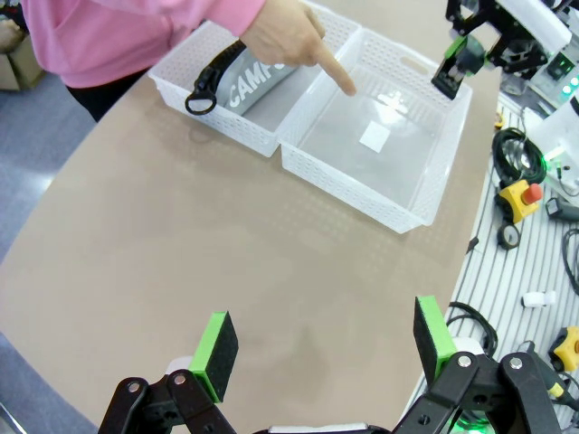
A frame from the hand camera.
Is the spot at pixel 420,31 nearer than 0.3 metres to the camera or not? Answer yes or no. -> No.
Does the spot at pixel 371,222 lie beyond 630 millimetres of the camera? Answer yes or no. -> No.
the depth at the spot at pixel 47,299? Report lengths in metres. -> Approximately 0.354 metres.
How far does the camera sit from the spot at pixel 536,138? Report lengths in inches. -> Approximately 26.5 inches.
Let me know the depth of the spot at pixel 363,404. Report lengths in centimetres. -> Approximately 35.8 centimetres.
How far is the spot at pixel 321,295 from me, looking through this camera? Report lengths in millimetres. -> Approximately 401 millimetres.
